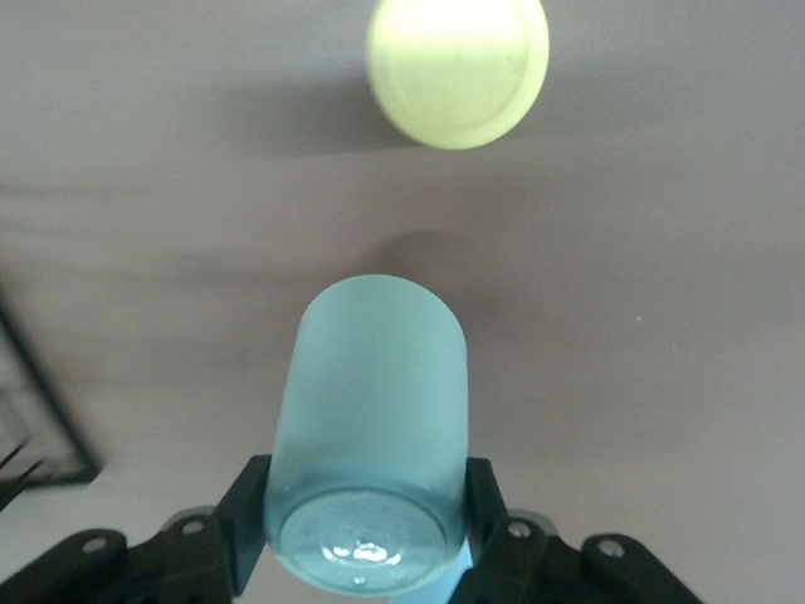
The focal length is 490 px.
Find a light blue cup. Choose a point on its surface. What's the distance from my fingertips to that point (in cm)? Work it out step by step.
Where the fingertips would meet: pixel (373, 481), depth ≈ 16.4 cm
Light blue cup: pixel (365, 493), depth ≈ 12.1 cm
Forward = object depth - fingertip depth = 12.1 - 16.4 = -4.3 cm
Right of the fingertips ≈ 0.1 cm
Down from the fingertips ≈ -1.3 cm
Straight-line distance = √(forward² + right² + down²) = √((-4.3)² + 0.1² + (-1.3)²) = 4.5 cm
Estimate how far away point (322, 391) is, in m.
0.145
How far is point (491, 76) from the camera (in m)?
0.145
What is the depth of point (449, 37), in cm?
13.8
